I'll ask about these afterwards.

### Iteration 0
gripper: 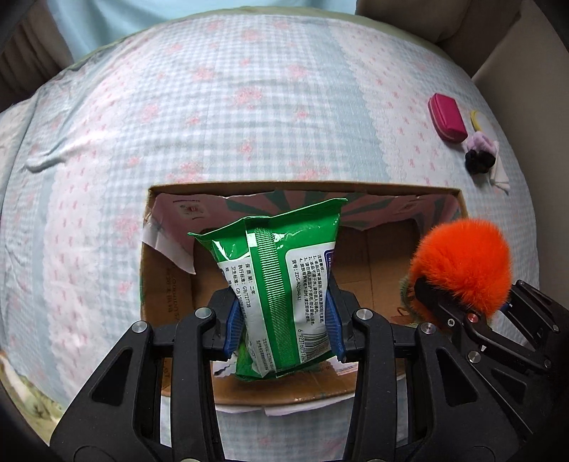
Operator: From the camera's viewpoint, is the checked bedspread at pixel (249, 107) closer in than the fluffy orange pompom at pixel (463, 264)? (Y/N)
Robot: N
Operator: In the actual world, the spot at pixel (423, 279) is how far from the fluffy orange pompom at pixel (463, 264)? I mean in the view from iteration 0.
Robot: ~1.0 inches

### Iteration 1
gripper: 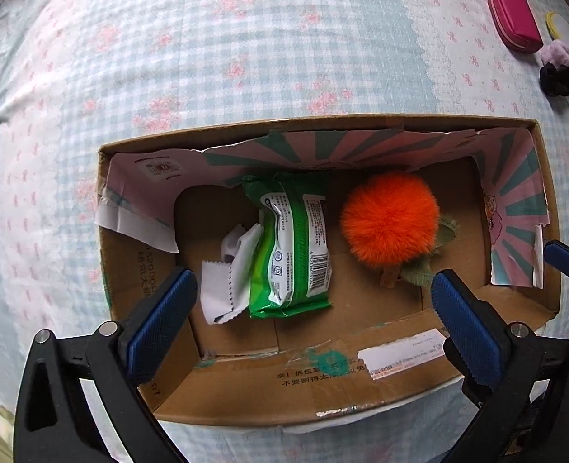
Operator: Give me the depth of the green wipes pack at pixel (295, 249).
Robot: ~7.6 inches

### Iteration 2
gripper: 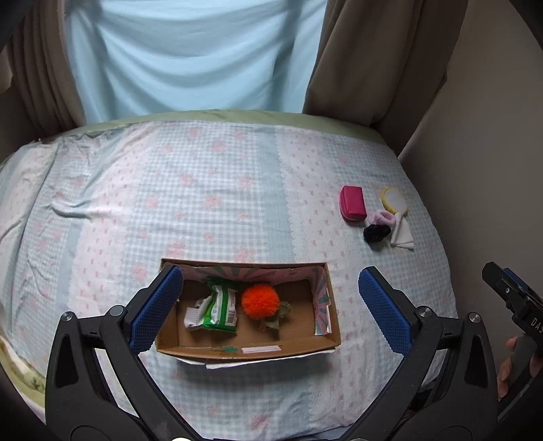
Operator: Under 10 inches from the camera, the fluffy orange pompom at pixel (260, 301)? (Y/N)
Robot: N
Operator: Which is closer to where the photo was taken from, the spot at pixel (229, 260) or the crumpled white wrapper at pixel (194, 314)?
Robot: the crumpled white wrapper at pixel (194, 314)
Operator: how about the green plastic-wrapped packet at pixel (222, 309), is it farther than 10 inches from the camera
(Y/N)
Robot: Y
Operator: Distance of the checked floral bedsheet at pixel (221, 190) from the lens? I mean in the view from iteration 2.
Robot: ~21.9 inches
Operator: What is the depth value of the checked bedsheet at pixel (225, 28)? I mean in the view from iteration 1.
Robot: ~9.0 inches
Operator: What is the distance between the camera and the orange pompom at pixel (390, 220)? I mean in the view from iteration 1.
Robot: ~7.0 inches
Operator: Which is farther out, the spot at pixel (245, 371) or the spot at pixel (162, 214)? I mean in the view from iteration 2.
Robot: the spot at pixel (162, 214)
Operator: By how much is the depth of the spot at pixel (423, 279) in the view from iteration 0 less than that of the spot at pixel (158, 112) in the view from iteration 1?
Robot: 5.3 inches
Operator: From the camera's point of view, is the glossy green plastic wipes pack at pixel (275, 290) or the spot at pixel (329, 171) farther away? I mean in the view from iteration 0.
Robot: the spot at pixel (329, 171)
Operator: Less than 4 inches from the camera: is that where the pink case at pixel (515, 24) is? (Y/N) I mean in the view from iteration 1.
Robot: N
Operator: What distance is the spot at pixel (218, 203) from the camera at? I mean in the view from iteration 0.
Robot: ~7.1 inches
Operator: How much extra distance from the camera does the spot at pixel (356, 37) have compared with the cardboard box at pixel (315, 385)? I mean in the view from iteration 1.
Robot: ~2.5 inches
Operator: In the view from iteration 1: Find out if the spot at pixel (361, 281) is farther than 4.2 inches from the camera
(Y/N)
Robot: Y
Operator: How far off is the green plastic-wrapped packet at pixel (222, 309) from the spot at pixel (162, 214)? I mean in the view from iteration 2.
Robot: ~11.5 inches
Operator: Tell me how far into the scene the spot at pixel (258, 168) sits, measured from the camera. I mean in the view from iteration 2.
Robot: ~24.4 inches
